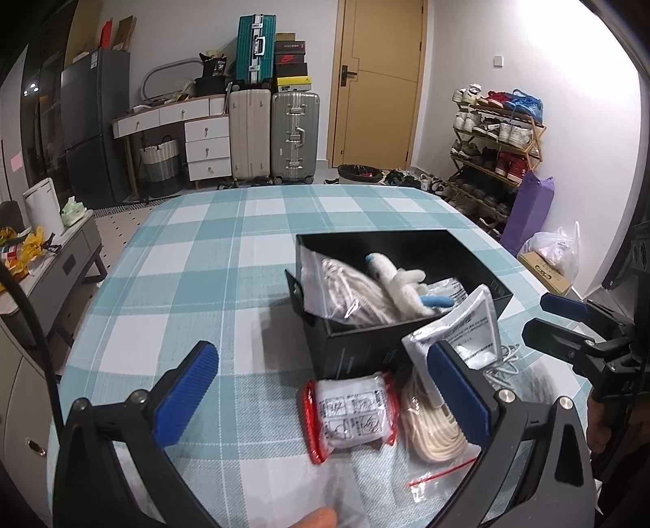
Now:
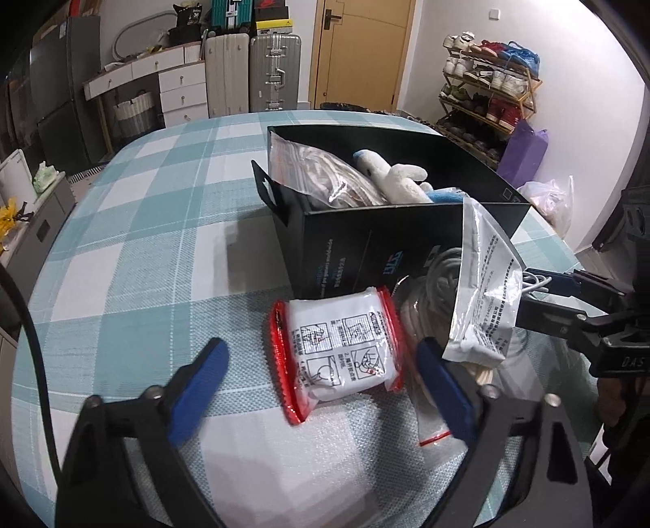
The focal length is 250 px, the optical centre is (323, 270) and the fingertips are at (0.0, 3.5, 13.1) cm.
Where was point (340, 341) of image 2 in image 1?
[352, 409]
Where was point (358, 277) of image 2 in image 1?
[364, 364]
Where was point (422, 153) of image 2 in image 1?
[425, 247]
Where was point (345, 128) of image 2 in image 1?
[359, 234]
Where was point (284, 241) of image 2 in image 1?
[309, 336]
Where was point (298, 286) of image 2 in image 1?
[319, 369]
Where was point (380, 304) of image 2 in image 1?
[384, 384]
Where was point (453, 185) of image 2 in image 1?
[450, 275]
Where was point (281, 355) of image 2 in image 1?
[307, 418]
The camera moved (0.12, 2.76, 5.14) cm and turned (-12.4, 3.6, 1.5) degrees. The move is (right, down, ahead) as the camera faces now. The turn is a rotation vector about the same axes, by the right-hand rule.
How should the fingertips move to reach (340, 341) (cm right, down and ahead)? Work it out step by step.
Same point in image 1: (352, 409)
Lens distortion: too large to triangulate
Depth by eye ≈ 11.2 cm
Right of the camera = (x − centre x) × depth ÷ focal length = (340 − 323) × 11.2 ÷ 250 = 0.8 cm
Down from the camera = (y − centre y) × depth ÷ focal length = (341 − 270) × 11.2 ÷ 250 = 3.2 cm
Offset = (right, down, depth) − fingertips = (0.8, 3.2, 11.2) − (0.0, 3.5, 13.1) = (0.8, -0.3, -1.9) cm
Is that point where the fingertips would close? yes
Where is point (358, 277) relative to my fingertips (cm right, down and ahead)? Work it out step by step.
Same point in image 1: (364, 364)
Lens distortion: too large to triangulate
Depth by eye ≈ 13.4 cm
Right of the camera = (x − centre x) × depth ÷ focal length = (358 − 323) × 13.4 ÷ 250 = 1.9 cm
Down from the camera = (y − centre y) × depth ÷ focal length = (277 − 270) × 13.4 ÷ 250 = 0.4 cm
Offset = (right, down, depth) − fingertips = (1.9, 0.4, 13.4) − (0.0, 3.5, 13.1) = (1.9, -3.1, 0.3) cm
Is that point where the fingertips would close? no
